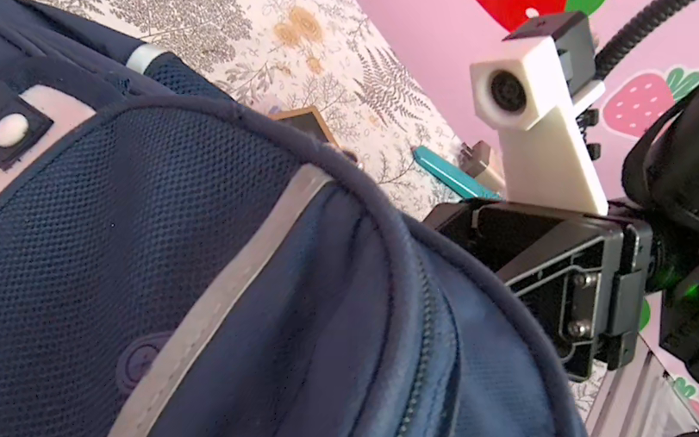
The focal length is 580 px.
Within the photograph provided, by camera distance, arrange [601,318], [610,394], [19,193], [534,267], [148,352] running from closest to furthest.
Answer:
[148,352]
[19,193]
[534,267]
[601,318]
[610,394]

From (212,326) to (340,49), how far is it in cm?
55.3

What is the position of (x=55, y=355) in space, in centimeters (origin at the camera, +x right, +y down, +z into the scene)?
(-8.3, 3.6, 15.2)

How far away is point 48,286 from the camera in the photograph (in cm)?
16.1

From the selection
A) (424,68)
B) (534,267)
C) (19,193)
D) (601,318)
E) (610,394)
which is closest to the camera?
(19,193)

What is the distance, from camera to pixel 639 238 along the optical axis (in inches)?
10.44

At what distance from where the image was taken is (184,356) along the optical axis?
0.135 m

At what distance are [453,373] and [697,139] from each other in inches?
9.51

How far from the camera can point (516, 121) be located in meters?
0.274

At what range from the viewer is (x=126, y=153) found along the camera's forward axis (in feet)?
0.573

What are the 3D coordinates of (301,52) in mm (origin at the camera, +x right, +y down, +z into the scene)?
(-53, -154, 608)

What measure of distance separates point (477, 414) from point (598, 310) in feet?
0.570

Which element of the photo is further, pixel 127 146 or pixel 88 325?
pixel 127 146

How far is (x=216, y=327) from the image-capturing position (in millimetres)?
135

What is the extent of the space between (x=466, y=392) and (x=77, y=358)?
105 millimetres

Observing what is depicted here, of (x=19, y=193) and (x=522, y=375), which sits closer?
(x=522, y=375)

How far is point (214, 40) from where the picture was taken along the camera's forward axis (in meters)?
0.534

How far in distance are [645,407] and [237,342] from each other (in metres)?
0.654

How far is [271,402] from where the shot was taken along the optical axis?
4.67 inches

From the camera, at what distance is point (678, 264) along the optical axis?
12.92 inches

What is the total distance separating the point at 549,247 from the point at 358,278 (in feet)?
0.508

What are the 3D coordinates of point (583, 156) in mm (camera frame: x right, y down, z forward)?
(104, -24, 278)

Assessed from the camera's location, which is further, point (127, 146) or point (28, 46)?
point (28, 46)
